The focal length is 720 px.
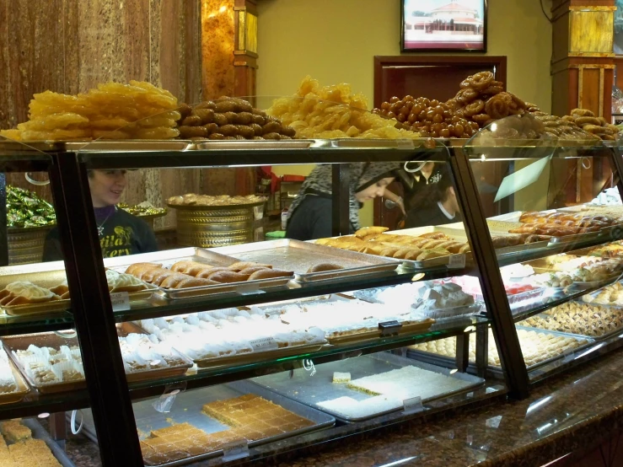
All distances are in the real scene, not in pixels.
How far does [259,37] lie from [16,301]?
645cm

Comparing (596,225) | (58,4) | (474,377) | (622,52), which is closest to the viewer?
(474,377)

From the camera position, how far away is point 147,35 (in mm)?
5770

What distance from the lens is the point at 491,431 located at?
6.83 feet

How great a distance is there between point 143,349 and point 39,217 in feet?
1.51

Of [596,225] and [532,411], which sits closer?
[532,411]

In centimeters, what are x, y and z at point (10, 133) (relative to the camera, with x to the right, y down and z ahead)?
(-85, -28, 203)

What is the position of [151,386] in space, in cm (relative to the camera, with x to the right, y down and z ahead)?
(-39, 38, 178)

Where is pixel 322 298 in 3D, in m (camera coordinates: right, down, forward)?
(0.04, 0.24, 2.69)

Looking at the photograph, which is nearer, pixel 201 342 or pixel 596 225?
pixel 201 342

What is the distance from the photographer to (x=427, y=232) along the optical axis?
2.79 meters

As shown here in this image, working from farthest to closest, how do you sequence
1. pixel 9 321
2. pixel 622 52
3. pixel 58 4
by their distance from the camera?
pixel 622 52
pixel 58 4
pixel 9 321

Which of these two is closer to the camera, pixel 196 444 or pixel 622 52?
pixel 196 444

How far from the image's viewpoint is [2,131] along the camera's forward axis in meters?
2.08

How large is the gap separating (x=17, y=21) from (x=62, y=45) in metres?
0.34

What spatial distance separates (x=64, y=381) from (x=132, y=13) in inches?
177

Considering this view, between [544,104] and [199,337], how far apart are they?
664 centimetres

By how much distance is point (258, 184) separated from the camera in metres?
2.52

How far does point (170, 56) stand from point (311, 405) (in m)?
4.59

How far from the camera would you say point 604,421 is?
223 cm

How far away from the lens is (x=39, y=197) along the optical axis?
8.23 ft

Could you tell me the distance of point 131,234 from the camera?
7.03 ft

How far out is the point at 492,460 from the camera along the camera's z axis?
6.21ft
